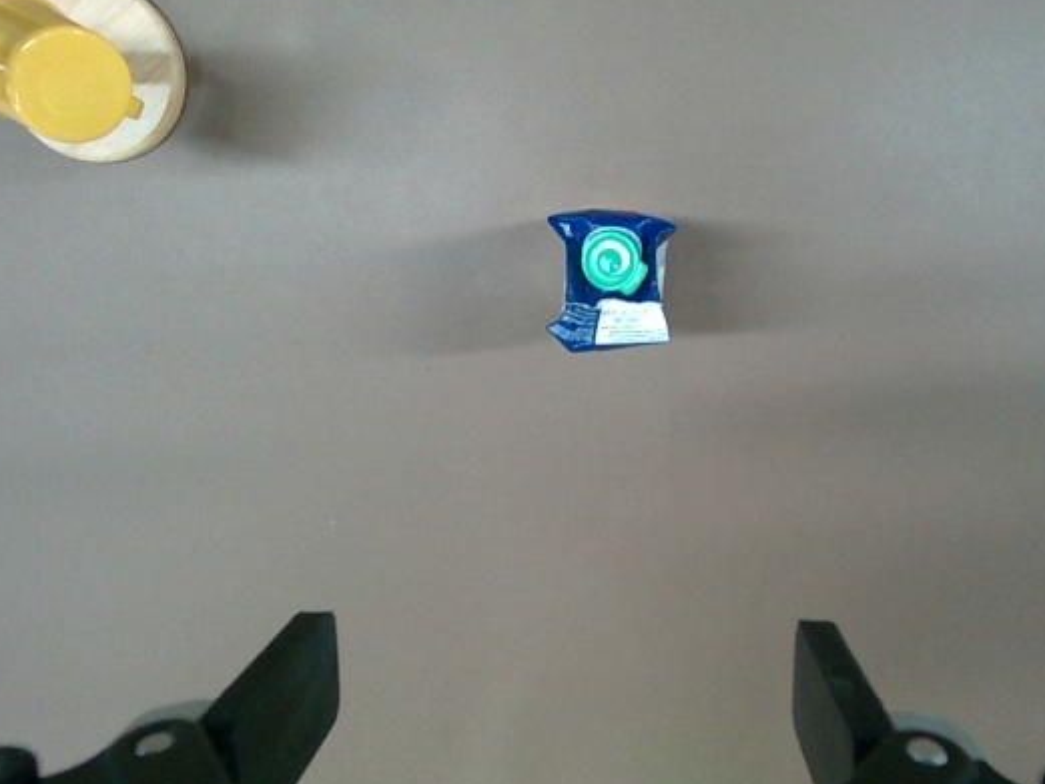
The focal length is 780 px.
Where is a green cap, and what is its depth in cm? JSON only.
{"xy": [616, 269], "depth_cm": 40.5}
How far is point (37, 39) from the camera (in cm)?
41.3
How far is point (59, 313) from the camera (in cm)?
60.7
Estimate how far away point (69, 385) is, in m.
0.619
